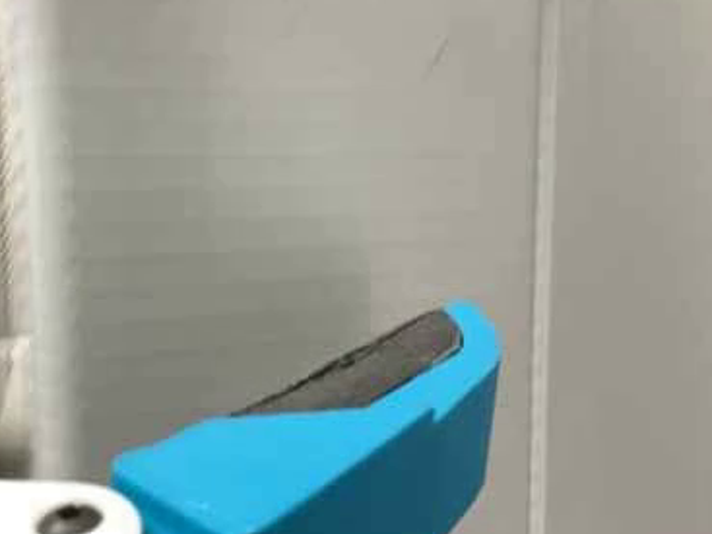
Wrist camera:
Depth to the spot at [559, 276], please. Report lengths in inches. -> 9.2 in, roughly.
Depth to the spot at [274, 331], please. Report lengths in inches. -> 8.4 in, roughly.
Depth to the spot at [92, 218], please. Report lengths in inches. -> 7.8 in, roughly.
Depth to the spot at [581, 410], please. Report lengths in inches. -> 9.7 in, roughly.
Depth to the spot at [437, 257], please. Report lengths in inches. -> 8.7 in, roughly.
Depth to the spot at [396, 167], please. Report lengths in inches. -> 8.4 in, roughly.
